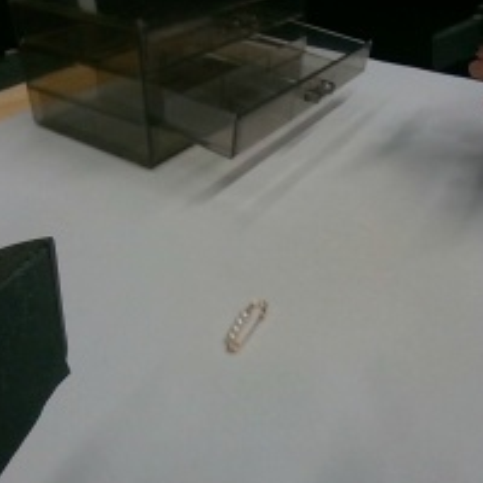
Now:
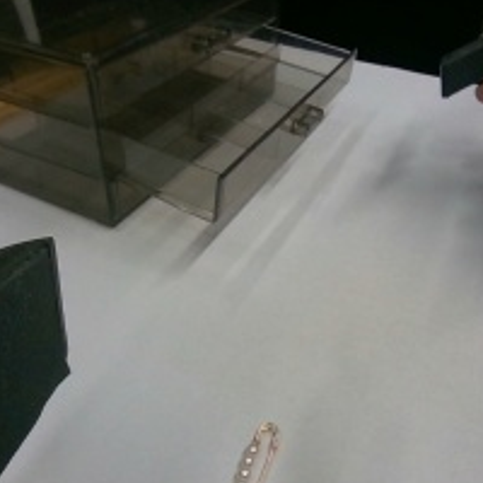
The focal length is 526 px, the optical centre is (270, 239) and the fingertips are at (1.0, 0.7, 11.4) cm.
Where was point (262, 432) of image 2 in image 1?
[254, 306]
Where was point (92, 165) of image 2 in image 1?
[138, 113]
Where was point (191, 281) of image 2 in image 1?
[212, 208]
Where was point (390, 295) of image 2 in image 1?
[378, 229]
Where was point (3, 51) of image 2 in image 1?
[74, 22]
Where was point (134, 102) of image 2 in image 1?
[177, 68]
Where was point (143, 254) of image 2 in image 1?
[174, 189]
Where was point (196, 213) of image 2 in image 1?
[219, 152]
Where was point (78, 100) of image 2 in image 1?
[130, 58]
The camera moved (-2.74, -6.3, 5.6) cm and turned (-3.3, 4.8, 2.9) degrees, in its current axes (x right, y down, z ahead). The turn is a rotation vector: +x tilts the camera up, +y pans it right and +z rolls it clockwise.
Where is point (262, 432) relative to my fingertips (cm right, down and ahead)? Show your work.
Same point in image 1: (254, 306)
Lens distortion: small
Without the rotation = (254, 306) rotated by (3.3, -4.8, -2.9) degrees = (213, 278)
Shift in y = 278 - 432 = -154 px
Pixels from centre = 278 - 239 = 39 px
Depth = (focal length × move down - pixels from centre × move ahead) / shift = (526 × (-6.3) - 39 × 5.6) / (-154) = (-3313.8 - 218.4) / (-154) = -3532.2 / (-154) = 22.9 cm
Right of the camera = (x - centre x) × depth / focal length = (262 - 270) × 22.9 / 526 = -0.3 cm
Down from the camera = (y - centre y) × depth / focal length = (432 - 239) × 22.9 / 526 = 8.4 cm
From the fingertips = (right, down, depth) - fingertips = (-0.3, 8.4, 22.9) - (1.0, 0.7, 11.4) = (-1.3, 7.7, 11.5) cm
Would the fingertips close on that exact spot? no
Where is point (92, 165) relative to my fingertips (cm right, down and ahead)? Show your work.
Same point in image 1: (138, 113)
Lens distortion: small
Without the rotation = (138, 113) rotated by (3.3, -4.8, -2.9) degrees = (80, 85)
Shift in y = 85 - 165 = -80 px
Pixels from centre = 85 - 239 = -154 px
Depth = (focal length × move down - pixels from centre × move ahead) / shift = (526 × (-6.3) - (-154) × 5.6) / (-80) = (-3313.8 - (-862.4)) / (-80) = -2451.4 / (-80) = 30.6 cm
Right of the camera = (x - centre x) × depth / focal length = (92 - 270) × 30.6 / 526 = -10.4 cm
Down from the camera = (y - centre y) × depth / focal length = (165 - 239) × 30.6 / 526 = -4.3 cm
From the fingertips = (right, down, depth) - fingertips = (-10.4, -4.3, 30.6) - (1.0, 0.7, 11.4) = (-11.4, -5.0, 19.2) cm
Would the fingertips close on that exact spot? no
